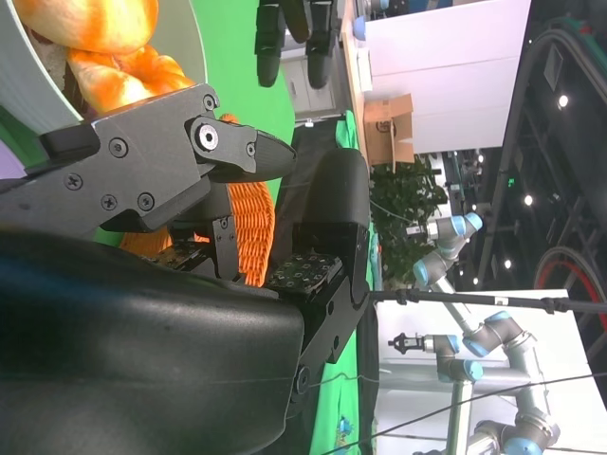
Which object has the greater depth, pixel <427, 51> or the basket located at <249, 213>? pixel <427, 51>
What depth does the camera see pixel <538, 243> at, in m? Number only. 5.23
Give me the depth of pixel <525, 401>. [m] Number only. 1.45
Calculate the distance from the basket located at <249, 213> to pixel <549, 60>. [m] Number only. 5.38
How do pixel <354, 27> and pixel <549, 60> compare, which is closer to the camera? pixel <354, 27>
